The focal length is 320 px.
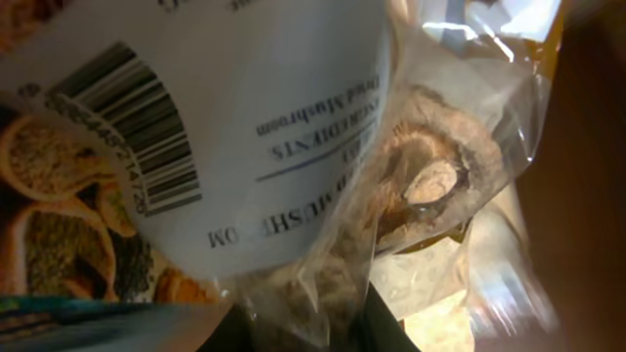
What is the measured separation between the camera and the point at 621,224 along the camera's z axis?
44.6 cm

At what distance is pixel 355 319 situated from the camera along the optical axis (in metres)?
0.070

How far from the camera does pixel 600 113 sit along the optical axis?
1.658 ft

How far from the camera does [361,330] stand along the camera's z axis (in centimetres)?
6.5

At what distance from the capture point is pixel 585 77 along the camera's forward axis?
0.530 meters

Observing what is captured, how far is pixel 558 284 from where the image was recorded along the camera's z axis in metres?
0.430

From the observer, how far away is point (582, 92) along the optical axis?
1.712 ft

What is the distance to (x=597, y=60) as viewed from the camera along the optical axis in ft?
1.762

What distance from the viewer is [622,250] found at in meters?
0.435
